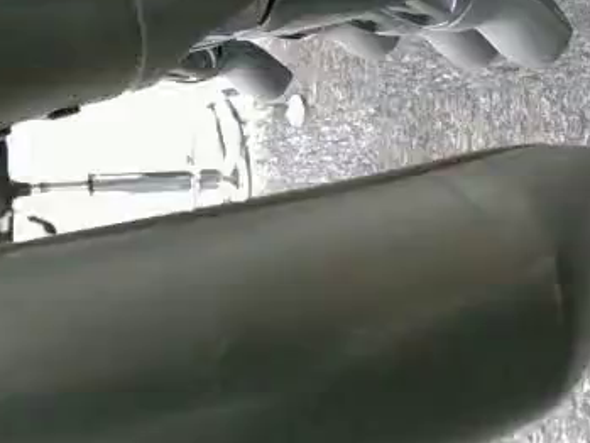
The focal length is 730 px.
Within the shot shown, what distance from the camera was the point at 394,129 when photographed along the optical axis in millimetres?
823

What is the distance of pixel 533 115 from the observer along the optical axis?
0.631 meters

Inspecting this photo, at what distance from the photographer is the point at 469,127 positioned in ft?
2.323

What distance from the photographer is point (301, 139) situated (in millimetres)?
1027

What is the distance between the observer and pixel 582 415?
1.932 ft
